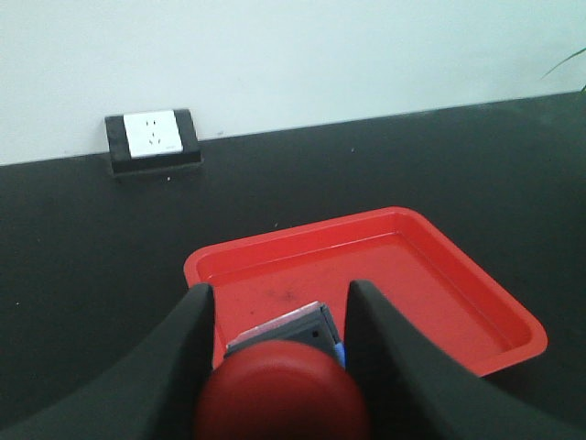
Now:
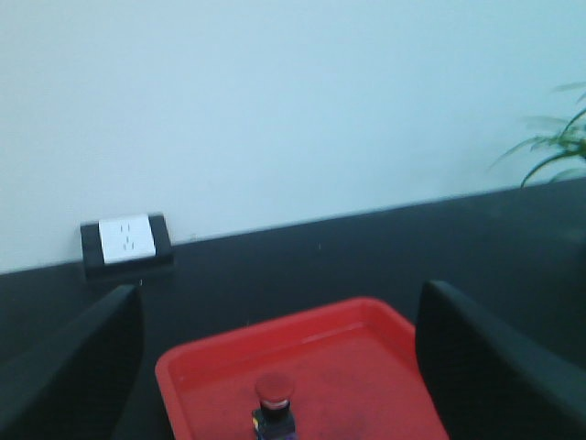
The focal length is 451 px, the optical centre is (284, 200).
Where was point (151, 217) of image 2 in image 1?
[177, 113]
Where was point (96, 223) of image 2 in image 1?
[121, 117]
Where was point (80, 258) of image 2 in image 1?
[106, 150]
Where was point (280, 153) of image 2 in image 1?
[316, 45]
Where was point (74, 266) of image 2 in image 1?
[101, 158]
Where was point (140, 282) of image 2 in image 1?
[167, 179]
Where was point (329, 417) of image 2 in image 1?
hidden
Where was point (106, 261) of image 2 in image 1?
[133, 156]
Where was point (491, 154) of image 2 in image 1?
[551, 53]
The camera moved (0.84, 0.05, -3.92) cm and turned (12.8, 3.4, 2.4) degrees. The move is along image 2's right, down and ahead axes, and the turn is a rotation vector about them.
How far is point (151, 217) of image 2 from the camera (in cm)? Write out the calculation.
In image 1: (177, 113)
Lens distortion: small
Without the rotation = (177, 113) rotated by (-12.8, -3.4, -2.4) degrees = (149, 219)
Parallax in x = 149 − 151 = -2 px, too small to triangulate
Depth by eye ≈ 86.2 cm
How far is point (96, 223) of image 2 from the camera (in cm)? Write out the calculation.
In image 1: (121, 117)
Lens distortion: small
Without the rotation = (121, 117) rotated by (-12.8, -3.4, -2.4) degrees = (91, 225)
Parallax in x = 91 − 96 = -5 px, too small to triangulate
Depth by eye ≈ 82.7 cm
